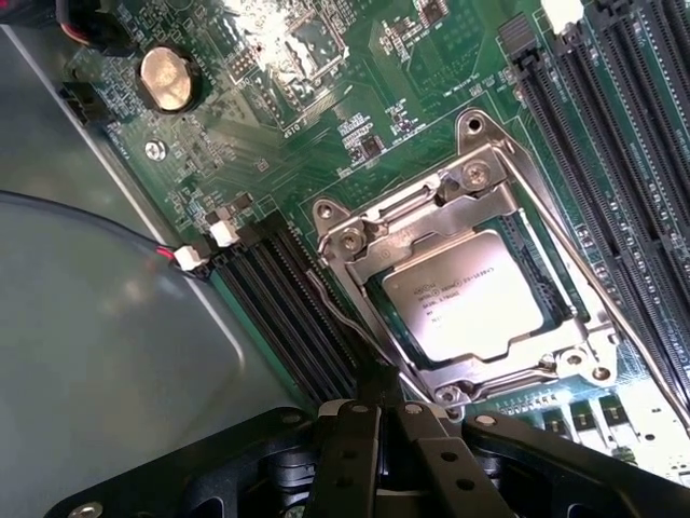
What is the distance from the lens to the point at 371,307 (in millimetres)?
156

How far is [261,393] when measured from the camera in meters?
0.18

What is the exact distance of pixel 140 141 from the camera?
163mm

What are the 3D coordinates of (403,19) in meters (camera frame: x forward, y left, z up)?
(0.121, -0.017, 0.070)

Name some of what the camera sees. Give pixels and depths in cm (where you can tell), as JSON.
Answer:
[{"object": "cpu", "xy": [464, 294], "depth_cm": 14.0}, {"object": "thin wire socket lever", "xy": [340, 319]}, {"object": "green motherboard", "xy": [323, 97], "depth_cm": 13.6}]

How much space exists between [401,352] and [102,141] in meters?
0.14

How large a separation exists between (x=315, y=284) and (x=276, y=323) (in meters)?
0.03

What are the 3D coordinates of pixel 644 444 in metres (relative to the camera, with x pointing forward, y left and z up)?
(0.152, -0.109, -0.065)

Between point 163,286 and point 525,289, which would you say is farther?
point 163,286

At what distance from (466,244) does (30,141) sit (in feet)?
0.49

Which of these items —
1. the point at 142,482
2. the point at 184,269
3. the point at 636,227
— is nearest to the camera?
the point at 142,482

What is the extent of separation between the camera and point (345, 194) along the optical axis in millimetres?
147

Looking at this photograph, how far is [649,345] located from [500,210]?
67 mm

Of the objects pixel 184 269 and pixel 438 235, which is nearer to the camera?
pixel 438 235

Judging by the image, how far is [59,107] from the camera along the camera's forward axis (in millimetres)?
157

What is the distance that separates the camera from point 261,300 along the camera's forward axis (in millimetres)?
170

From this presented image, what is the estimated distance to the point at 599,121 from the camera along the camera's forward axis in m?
0.11

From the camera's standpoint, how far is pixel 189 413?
5.91 inches
